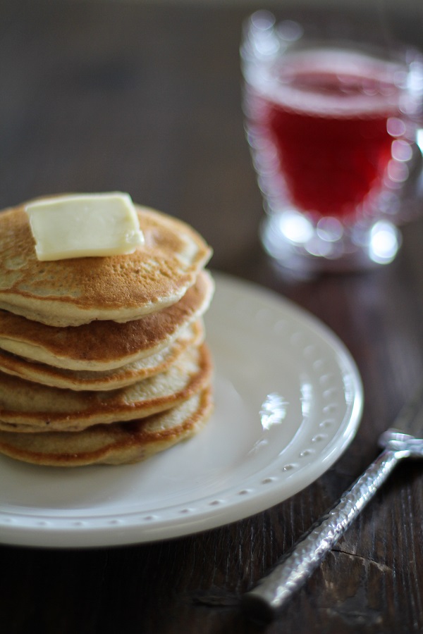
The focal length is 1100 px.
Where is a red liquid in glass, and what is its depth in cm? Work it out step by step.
Pixel: (330, 130)
Edge pixels: (330, 215), (332, 51)
Apparent size = √((332 − 330)² + (215 − 51)²) = 164 px
True size ≈ 7.0 cm
Depth = focal length × true size ÷ apparent size = 1100 × 7.0 ÷ 164 = 47.0 cm
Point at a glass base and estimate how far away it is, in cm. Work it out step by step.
Pixel: (328, 244)
Edge pixels: (262, 241), (399, 248)
Apparent size = √((399 − 262)² + (248 − 241)²) = 137 px
True size ≈ 6.2 cm
Depth = focal length × true size ÷ apparent size = 1100 × 6.2 ÷ 137 = 49.8 cm
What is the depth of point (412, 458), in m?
0.363
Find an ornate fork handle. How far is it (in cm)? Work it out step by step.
Pixel: (319, 540)
Edge pixels: (252, 616), (404, 443)
Apparent size = √((404 − 252)² + (616 − 443)²) = 230 px
True size ≈ 6.5 cm
Depth = focal length × true size ÷ apparent size = 1100 × 6.5 ÷ 230 = 31.1 cm
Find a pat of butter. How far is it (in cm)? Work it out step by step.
Pixel: (84, 225)
Edge pixels: (32, 227), (139, 224)
Apparent size = √((139 − 32)² + (227 − 224)²) = 107 px
True size ≈ 3.4 cm
Depth = focal length × true size ÷ apparent size = 1100 × 3.4 ÷ 107 = 35.0 cm
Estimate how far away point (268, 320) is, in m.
0.412
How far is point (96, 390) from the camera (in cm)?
33.9
